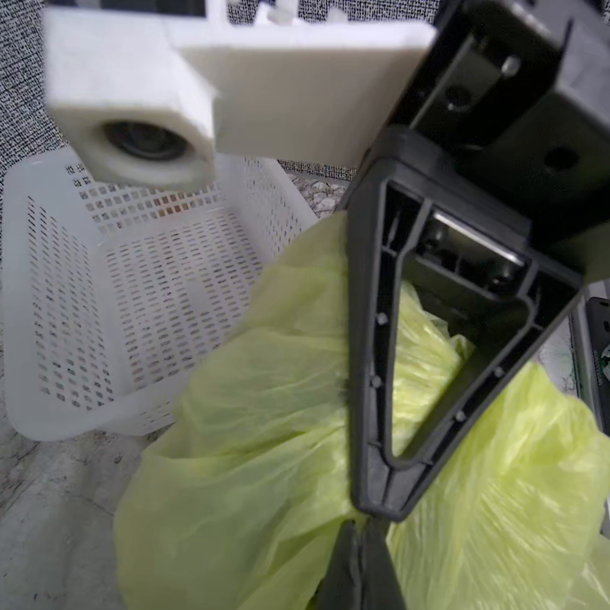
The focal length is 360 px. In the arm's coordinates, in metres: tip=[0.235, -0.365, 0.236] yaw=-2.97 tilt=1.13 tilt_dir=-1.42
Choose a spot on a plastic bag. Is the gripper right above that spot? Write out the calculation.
Plastic bag: at (235, 507)
Where the gripper would land: (337, 598)
Gap right in the image ≈ -0.031 m
Gap up in the image ≈ 0.004 m
Image right, in the arm's axes = (cos(yaw), sin(yaw)) = (cos(-2.97), sin(-2.97)) = (-0.985, -0.171)
Image up, in the arm's axes = (-sin(yaw), cos(yaw)) = (0.171, -0.985)
Move = gap right × image right + gap up × image up = -0.031 × (-0.985, -0.171) + 0.004 × (0.171, -0.985) = (0.031, 0.001) m
Target = tip + move = (0.235, -0.365) + (0.031, 0.001) = (0.266, -0.364) m
Distance to move = √(0.031² + 0.001²) = 0.031 m
Lined up (within 0.02 m)? 0.031 ≥ 0.02, so no
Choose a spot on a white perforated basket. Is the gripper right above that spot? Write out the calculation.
White perforated basket: at (131, 268)
Where the gripper would land: (337, 598)
Gap right in the image ≈ -0.257 m
Gap up in the image ≈ 0.303 m
Image right, in the arm's axes = (cos(yaw), sin(yaw)) = (cos(-2.97), sin(-2.97)) = (-0.985, -0.171)
Image up, in the arm's axes = (-sin(yaw), cos(yaw)) = (0.171, -0.985)
Move = gap right × image right + gap up × image up = -0.257 × (-0.985, -0.171) + 0.303 × (0.171, -0.985) = (0.305, -0.255) m
Target = tip + move = (0.235, -0.365) + (0.305, -0.255) = (0.540, -0.620) m
Distance to move = √(0.305² + (-0.255)²) = 0.398 m
Lined up (within 0.02 m)? 0.398 ≥ 0.02, so no
